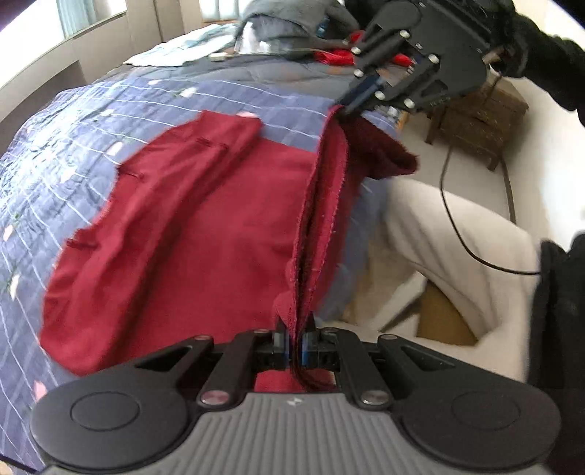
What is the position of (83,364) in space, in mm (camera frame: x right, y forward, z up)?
(-250, 226, -131)

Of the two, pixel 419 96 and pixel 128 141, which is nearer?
pixel 419 96

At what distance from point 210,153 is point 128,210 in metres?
0.157

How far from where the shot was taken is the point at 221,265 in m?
0.296

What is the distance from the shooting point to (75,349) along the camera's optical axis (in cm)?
23.8

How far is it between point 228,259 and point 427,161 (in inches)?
48.26

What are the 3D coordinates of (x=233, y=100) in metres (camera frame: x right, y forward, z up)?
(-0.133, 0.504, 0.328)

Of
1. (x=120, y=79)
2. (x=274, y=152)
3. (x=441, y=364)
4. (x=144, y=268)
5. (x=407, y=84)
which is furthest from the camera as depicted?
(x=120, y=79)

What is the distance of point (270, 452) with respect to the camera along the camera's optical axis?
1.68 inches

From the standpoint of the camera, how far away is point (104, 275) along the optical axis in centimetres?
29.5

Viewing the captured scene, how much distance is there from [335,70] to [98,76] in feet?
5.770

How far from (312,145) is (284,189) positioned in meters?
0.116

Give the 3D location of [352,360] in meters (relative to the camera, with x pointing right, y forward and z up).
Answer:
(0.018, 0.079, -0.033)

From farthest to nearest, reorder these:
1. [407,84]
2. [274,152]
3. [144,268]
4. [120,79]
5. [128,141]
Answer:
[120,79] > [128,141] > [274,152] > [144,268] > [407,84]

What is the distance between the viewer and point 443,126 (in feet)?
3.903

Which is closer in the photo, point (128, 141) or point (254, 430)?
point (254, 430)

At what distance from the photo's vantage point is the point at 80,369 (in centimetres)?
22.4

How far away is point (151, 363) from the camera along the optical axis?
0.074 metres

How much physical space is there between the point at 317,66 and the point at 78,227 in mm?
736

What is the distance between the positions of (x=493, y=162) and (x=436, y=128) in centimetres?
38.7

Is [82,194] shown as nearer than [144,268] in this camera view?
No

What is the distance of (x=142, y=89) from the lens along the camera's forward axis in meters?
0.607

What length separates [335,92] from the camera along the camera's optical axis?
55.0 centimetres
